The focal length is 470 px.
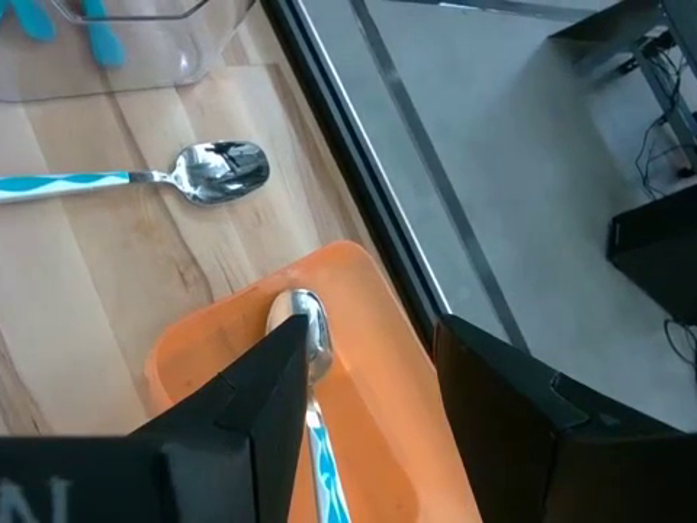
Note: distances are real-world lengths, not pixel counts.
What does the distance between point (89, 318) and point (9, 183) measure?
76mm

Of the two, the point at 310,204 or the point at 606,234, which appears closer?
the point at 310,204

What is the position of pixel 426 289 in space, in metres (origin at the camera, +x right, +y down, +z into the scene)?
(0.055, 0.020, 0.339)

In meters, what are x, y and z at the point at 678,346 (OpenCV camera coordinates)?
(1.517, 0.389, 2.183)

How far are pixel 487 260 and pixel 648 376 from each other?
947mm

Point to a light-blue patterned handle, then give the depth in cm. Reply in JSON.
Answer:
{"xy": [324, 462], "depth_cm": 23.3}

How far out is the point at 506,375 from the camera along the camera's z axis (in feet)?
0.255

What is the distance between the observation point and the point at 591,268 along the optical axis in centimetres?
202.5

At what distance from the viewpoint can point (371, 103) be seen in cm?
164.0

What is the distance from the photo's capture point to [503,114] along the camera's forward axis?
6.731 ft

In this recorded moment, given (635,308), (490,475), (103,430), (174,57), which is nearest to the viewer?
(490,475)

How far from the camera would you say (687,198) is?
6.287ft

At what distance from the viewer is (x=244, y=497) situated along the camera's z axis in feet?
0.172

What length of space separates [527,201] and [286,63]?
176.4 centimetres

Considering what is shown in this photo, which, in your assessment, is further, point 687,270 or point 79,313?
point 687,270

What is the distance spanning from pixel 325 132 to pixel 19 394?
253 mm

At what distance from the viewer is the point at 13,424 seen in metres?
0.207

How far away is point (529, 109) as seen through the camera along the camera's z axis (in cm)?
217.2

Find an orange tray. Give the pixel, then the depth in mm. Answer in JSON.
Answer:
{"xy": [376, 379], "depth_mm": 288}
